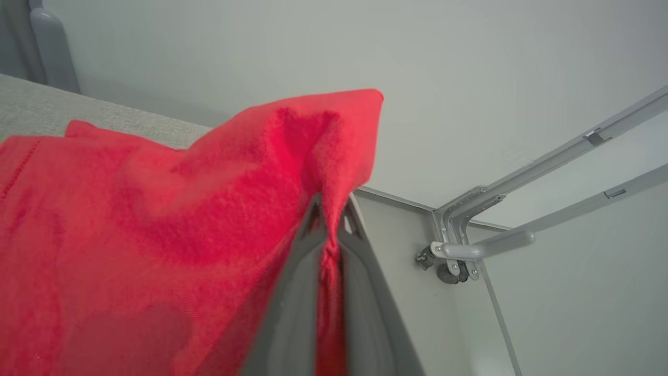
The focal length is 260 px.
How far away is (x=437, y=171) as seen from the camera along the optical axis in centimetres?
68.5

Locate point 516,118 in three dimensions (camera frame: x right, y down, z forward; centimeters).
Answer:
(38.8, -13.9, 52.3)

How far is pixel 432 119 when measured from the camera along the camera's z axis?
531mm

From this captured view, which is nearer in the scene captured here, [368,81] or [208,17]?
[208,17]

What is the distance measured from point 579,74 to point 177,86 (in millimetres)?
715

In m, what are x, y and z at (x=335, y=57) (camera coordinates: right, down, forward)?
(0.005, -0.212, 0.419)

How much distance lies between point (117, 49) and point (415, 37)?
0.464m

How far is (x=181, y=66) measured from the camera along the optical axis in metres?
0.411

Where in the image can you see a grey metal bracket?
(458, 245)

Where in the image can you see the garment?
(157, 219)

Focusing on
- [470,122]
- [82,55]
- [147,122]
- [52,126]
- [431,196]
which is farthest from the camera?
[431,196]

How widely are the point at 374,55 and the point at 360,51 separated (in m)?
0.024

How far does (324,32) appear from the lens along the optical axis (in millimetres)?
385

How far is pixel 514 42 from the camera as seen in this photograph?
0.401 metres

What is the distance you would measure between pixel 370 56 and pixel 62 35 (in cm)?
46.8

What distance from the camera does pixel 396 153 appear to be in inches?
24.66

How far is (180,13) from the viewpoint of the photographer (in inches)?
13.61

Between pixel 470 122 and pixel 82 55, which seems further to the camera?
pixel 470 122

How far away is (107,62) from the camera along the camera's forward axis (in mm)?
394
